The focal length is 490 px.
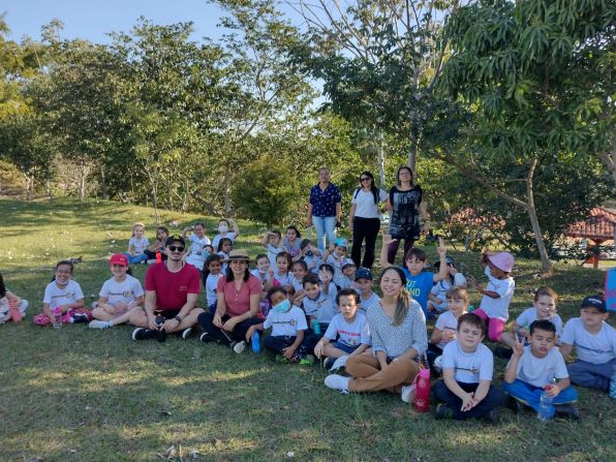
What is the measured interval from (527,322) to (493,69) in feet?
8.87

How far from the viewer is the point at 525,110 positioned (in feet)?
18.6

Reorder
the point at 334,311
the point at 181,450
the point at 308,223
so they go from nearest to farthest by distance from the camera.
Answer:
the point at 181,450 < the point at 334,311 < the point at 308,223

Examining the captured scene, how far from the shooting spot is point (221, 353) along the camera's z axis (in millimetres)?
5257

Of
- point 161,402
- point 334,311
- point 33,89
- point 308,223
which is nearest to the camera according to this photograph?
point 161,402

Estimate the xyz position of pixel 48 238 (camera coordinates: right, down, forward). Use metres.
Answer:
(-7.26, 0.20, 13.73)

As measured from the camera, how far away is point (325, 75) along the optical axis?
8064mm

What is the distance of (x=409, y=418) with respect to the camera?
393 centimetres

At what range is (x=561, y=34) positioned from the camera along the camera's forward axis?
472cm

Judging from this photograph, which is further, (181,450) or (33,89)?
(33,89)

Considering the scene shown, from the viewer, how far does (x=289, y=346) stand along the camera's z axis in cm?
508

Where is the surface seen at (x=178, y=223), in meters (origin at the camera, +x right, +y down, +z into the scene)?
(-4.30, -0.24, 16.31)

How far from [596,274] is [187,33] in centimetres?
1542

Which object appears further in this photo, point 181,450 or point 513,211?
point 513,211

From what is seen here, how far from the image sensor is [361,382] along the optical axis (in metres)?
4.31

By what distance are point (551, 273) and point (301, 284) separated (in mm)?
4873

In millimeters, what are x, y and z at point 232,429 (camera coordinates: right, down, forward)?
(-578, 1508, 3745)

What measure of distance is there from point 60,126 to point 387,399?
17.9 meters

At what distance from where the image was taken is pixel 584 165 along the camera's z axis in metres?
9.70

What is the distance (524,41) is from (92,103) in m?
16.3

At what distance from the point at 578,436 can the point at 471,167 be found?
7178 millimetres

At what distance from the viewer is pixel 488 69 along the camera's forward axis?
5292mm

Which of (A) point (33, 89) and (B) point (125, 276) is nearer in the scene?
(B) point (125, 276)
